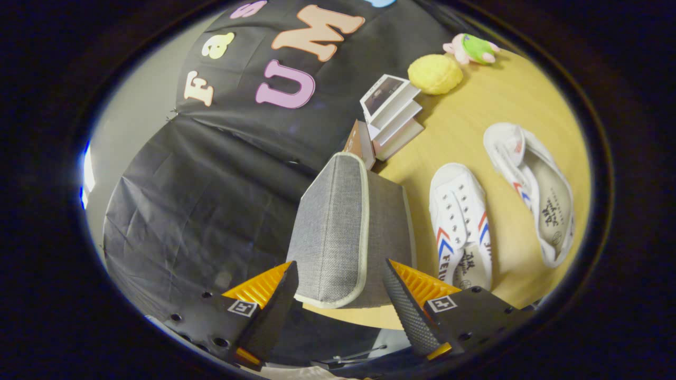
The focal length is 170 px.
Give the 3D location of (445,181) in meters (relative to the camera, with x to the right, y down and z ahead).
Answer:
(0.157, -0.026, 0.232)

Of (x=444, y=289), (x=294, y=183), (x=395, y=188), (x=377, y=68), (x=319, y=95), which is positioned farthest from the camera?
(x=294, y=183)

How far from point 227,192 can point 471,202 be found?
1.021 metres

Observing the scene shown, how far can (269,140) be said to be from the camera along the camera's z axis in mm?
1030

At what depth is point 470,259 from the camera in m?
0.162

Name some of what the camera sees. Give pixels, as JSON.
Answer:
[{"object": "wooden tabletop", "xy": [507, 105]}]

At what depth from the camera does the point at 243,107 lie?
833 mm

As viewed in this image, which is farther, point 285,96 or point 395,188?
point 285,96

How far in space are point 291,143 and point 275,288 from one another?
43.69 inches

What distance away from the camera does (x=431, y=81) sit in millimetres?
290

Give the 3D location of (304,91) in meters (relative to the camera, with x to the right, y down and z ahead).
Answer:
(-0.206, -0.652, 0.757)

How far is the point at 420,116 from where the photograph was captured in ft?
1.363

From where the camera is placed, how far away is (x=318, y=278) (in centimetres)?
18.5

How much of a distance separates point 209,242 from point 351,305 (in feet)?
2.699

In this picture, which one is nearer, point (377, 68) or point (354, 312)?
point (354, 312)

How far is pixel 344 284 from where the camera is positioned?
0.559ft

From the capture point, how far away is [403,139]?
0.415 meters

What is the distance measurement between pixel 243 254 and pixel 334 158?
72.6cm
